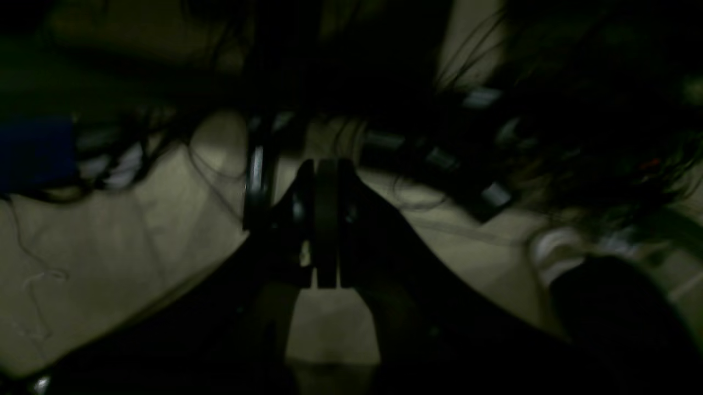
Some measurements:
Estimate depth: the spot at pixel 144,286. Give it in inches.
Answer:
7.8 in
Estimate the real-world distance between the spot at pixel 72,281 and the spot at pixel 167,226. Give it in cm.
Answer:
8.5 cm
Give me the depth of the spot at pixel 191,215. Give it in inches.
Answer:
7.1 in
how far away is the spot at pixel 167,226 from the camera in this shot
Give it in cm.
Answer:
18.4 cm
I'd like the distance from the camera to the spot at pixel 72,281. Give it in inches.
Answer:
7.8 in
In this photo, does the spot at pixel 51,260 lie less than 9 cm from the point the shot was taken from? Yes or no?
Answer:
no
